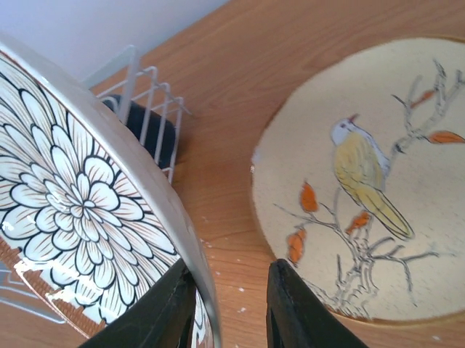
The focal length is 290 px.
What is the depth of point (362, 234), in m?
0.196
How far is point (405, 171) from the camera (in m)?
0.187
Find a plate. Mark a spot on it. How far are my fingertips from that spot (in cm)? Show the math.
Where the fingertips would meet: pixel (236, 269), depth ≈ 9.6 cm
Plate: pixel (359, 159), depth ≈ 20.8 cm
Ahead = object depth − fingertip depth = 20.8 − 9.6 = 11.2 cm
Right of the fingertips ≈ 9.2 cm
Down from the fingertips ≈ -4.2 cm
Total distance = √(ahead² + right² + down²) = √(11.2² + 9.2² + (-4.2)²) = 15.1 cm
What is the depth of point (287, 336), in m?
0.063
